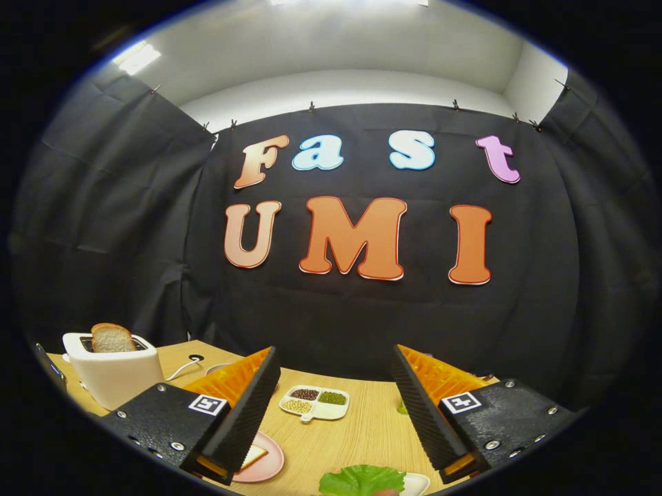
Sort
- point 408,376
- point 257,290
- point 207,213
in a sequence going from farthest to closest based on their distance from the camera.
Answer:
point 207,213 > point 257,290 > point 408,376

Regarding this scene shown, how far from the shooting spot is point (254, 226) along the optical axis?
97.6 cm

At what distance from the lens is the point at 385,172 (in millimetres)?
838

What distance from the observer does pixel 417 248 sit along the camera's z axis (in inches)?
28.76

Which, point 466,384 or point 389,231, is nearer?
point 466,384

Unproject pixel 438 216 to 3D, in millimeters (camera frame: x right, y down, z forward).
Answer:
(377, -131, 732)

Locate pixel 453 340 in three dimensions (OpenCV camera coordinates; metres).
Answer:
(0.410, 0.353, 0.620)

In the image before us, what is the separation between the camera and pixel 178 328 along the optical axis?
0.94 metres

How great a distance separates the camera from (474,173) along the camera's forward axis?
0.72 m

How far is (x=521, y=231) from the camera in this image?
24.39 inches

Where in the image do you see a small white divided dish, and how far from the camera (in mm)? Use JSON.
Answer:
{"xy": [315, 402], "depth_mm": 414}

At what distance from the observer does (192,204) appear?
113.4cm

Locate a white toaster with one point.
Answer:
(112, 368)

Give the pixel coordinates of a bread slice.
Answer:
[253,455]

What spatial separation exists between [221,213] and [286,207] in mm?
411

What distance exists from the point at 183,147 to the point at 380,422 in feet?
5.65

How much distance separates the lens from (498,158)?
2.310 feet

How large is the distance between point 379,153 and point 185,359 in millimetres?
1155

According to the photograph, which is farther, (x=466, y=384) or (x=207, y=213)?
(x=207, y=213)

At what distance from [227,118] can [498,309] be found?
2.16 meters
